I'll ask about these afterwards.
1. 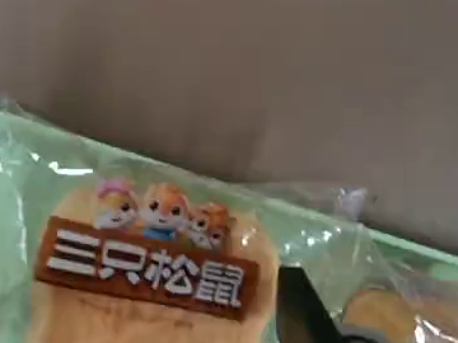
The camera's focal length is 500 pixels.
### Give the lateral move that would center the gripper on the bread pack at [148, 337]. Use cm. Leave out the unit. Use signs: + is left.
-0.4

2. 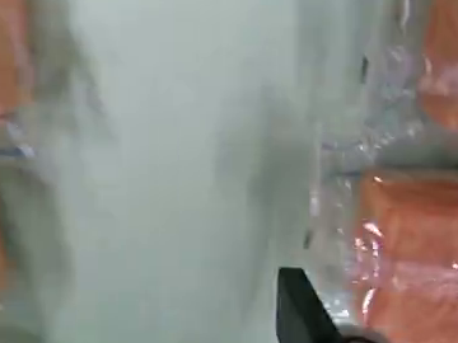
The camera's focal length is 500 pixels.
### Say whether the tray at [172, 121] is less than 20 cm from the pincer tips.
yes

